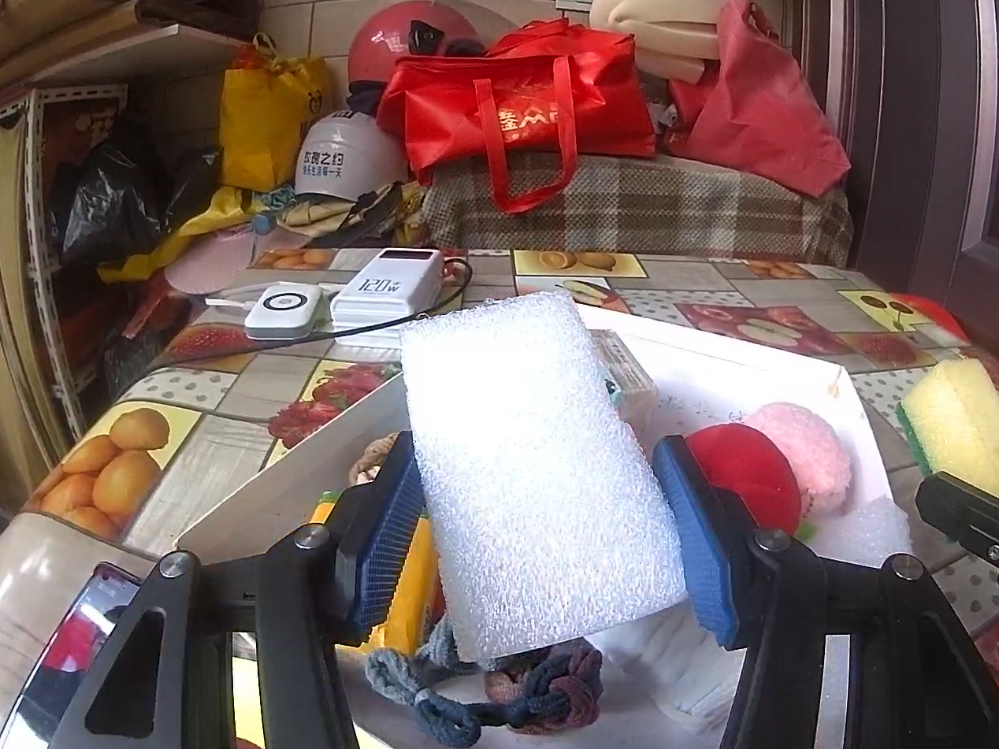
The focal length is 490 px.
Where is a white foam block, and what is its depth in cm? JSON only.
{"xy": [551, 520], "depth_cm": 9.7}
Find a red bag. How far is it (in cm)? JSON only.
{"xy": [560, 86], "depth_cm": 62.7}
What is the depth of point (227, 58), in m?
0.672
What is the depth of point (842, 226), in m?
0.723
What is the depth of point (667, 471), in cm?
10.3
